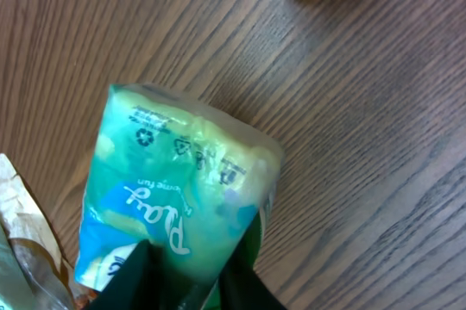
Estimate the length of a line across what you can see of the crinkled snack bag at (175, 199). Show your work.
Real span ≈ 4.9 cm
Opposite edges: (88, 178), (252, 219)
Span in pixels = sqrt((252 - 88)^2 + (219 - 178)^2) = 169 px
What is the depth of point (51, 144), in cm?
23.8
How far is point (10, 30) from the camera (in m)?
0.22
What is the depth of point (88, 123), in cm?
21.8
